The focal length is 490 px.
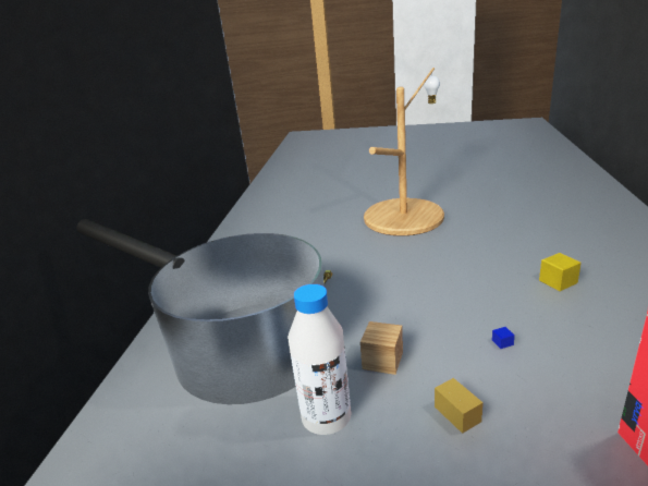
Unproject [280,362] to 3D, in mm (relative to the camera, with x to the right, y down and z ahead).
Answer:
(-47, 129, 529)

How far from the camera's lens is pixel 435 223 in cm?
87.4

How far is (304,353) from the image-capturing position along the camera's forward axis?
446 mm

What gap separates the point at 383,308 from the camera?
0.67 metres

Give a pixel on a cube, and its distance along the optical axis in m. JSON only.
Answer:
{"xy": [503, 337], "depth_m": 0.566}

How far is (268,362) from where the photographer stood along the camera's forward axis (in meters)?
0.52

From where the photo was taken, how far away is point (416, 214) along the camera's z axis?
2.998 ft

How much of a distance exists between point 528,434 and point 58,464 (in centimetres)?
46.5

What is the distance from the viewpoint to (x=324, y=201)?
3.466ft

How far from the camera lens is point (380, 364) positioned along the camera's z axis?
21.87 inches

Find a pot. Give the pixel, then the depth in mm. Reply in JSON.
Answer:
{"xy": [222, 291], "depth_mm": 685}

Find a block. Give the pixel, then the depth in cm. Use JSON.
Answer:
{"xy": [381, 348], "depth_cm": 54.4}

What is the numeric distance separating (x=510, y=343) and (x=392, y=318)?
0.505ft

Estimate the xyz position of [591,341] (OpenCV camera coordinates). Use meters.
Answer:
(0.322, 0.118, 0.568)

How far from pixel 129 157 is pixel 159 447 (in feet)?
2.17

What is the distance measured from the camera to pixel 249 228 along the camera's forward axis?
3.166 feet

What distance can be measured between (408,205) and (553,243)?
0.28 metres
